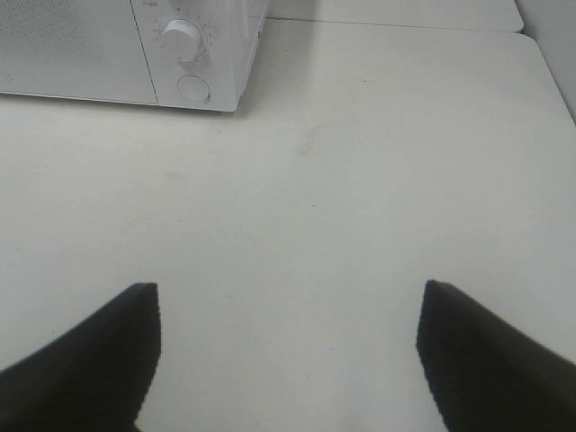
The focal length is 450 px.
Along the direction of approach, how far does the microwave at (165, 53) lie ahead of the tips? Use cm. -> About 39.7 centimetres
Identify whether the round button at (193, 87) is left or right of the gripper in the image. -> Left
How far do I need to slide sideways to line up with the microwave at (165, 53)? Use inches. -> Left by 4.7 inches
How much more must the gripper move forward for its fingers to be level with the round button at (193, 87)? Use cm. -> About 41.5 centimetres
